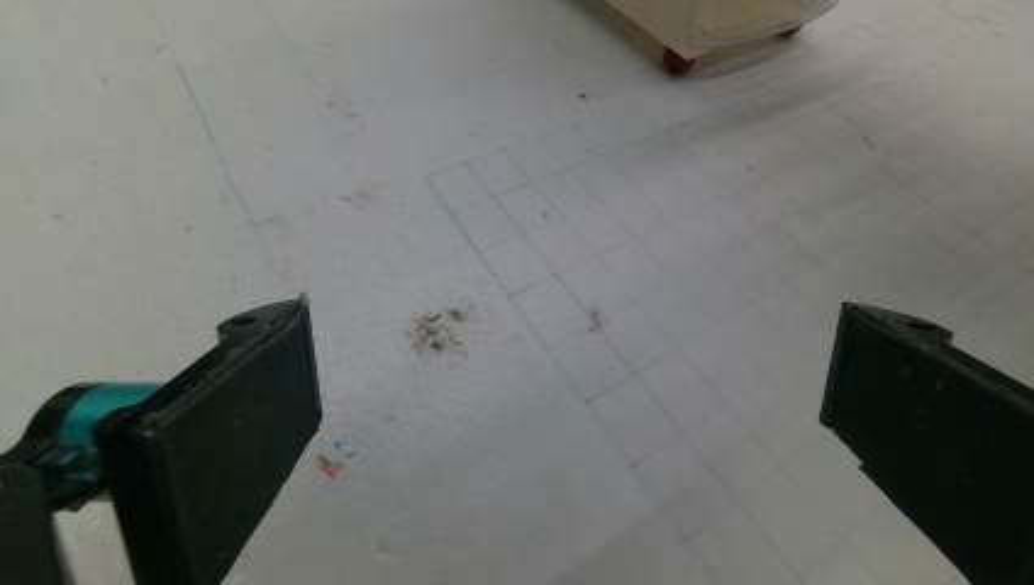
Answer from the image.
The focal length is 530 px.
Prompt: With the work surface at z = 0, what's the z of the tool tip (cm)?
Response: 6.4 centimeters

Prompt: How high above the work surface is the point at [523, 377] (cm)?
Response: 0.0 centimeters

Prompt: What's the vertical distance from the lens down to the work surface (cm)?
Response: 15.7 centimeters

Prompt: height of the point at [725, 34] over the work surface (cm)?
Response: 3.1 centimeters

